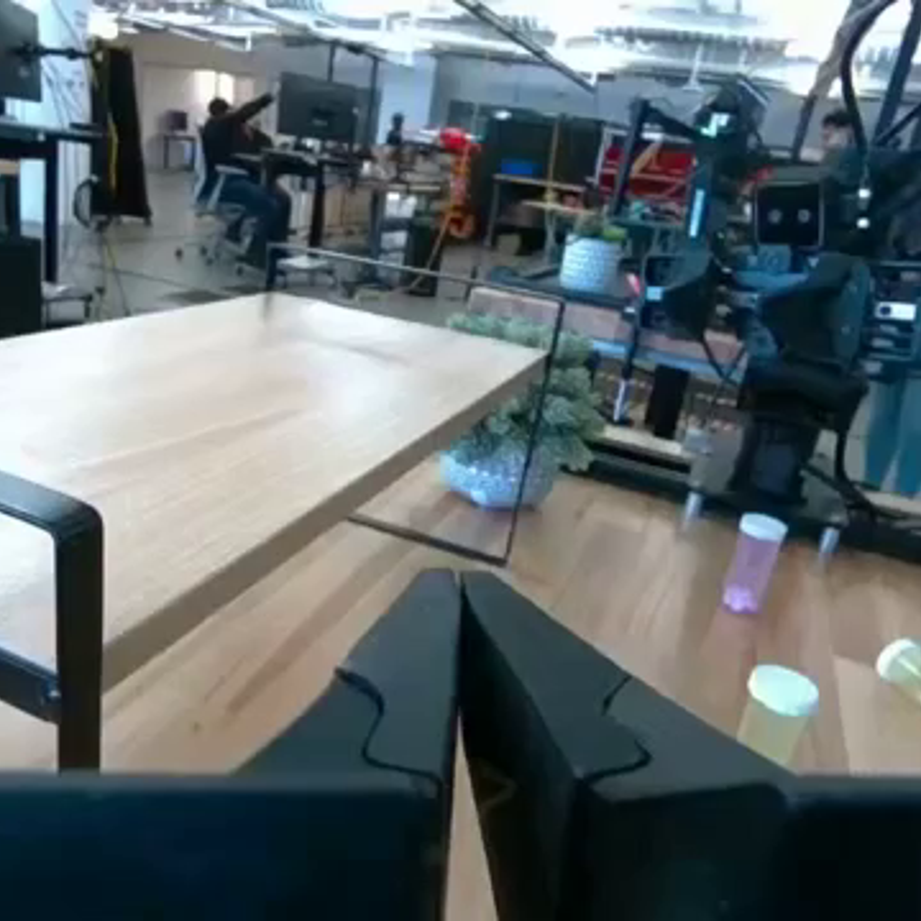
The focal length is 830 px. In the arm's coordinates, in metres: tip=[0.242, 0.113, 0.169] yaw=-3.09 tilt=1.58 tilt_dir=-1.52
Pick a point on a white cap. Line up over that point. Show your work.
White cap: at (789, 694)
Where the gripper would land: (420, 890)
Gap right in the picture ≈ 0.171 m
Gap up in the picture ≈ 0.194 m
Picture right, in the arm's axes = (cos(yaw), sin(yaw)) = (cos(-3.09), sin(-3.09)) = (-0.999, -0.052)
Picture up, in the arm's axes = (-sin(yaw), cos(yaw)) = (0.052, -0.999)
Move = gap right * picture right + gap up * picture up = 0.171 * (-0.999, -0.052) + 0.194 * (0.052, -0.999) = (-0.161, -0.203) m
Goal = tip + move = (0.242, 0.113) + (-0.161, -0.203) = (0.081, -0.090) m
Length of the move = sqrt((-0.161)^2 + (-0.203)^2) = 0.259 m
Lined up already (within 0.02 m)? 0.259 >= 0.02, so no
